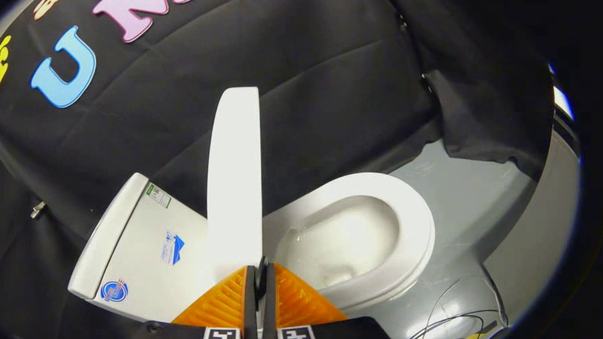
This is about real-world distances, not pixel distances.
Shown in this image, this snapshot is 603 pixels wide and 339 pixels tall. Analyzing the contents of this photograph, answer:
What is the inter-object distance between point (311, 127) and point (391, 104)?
36.1cm

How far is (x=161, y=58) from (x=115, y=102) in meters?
0.23

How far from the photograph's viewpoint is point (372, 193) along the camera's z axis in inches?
18.76

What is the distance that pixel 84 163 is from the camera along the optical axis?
21.58 inches

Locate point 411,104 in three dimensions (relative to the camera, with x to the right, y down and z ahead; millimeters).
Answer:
(489, -319, 848)

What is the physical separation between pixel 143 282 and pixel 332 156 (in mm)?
764

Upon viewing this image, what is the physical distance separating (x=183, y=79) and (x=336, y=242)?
2.304 ft

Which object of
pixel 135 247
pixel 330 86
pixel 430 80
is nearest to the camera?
pixel 135 247

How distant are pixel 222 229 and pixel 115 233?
0.32 meters

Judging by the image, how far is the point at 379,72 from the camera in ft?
2.41

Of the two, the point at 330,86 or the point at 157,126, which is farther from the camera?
the point at 330,86

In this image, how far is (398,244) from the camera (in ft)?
1.13

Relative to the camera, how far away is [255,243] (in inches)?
5.30

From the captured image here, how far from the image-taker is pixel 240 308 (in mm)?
84

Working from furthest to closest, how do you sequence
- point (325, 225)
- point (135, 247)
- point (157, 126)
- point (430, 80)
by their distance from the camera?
1. point (430, 80)
2. point (157, 126)
3. point (325, 225)
4. point (135, 247)

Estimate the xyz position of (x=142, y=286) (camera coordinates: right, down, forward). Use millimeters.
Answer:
(-262, 232, 257)

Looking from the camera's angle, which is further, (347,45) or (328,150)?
(328,150)

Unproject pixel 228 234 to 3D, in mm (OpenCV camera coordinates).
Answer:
(-46, 49, 132)

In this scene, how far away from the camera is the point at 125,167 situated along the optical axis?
62.5cm

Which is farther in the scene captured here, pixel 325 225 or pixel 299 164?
pixel 299 164

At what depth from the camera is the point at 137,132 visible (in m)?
0.59

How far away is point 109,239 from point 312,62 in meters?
0.77

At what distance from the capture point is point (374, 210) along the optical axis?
0.50 metres
